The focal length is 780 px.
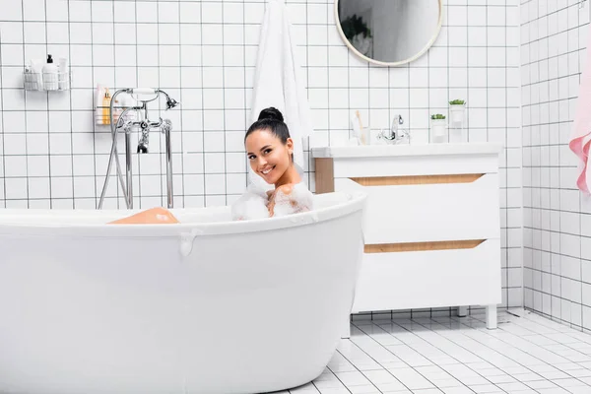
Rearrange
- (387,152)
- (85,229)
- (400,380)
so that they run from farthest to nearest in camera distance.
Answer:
(387,152)
(400,380)
(85,229)

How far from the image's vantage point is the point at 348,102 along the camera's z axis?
3822mm

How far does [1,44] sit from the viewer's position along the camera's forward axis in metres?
3.53

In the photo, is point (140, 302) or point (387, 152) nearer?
point (140, 302)

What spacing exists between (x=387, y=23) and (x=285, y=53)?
1.77 ft

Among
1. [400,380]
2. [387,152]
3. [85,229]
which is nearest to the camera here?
[85,229]

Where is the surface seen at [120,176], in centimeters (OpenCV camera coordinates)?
(-74, -8, 329)

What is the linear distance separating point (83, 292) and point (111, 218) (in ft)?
2.73

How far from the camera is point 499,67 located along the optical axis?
395cm

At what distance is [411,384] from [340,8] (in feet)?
6.31

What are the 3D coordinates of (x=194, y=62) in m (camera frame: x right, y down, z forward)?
(-0.48, -0.63, 3.68)

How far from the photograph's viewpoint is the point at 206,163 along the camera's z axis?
12.2 feet

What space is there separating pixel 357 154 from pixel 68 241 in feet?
4.72

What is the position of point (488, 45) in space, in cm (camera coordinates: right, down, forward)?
(97, -76, 393)

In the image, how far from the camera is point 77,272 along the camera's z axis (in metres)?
2.29

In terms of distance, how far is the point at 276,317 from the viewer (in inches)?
95.7

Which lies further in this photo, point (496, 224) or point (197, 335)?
point (496, 224)

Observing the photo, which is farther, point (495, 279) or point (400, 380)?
point (495, 279)

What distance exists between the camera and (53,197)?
3600 millimetres

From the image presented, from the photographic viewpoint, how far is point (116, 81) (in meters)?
3.62

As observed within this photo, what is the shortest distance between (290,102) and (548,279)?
1495mm

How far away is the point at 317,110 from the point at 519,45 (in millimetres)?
1099

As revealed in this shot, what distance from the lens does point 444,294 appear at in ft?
11.3
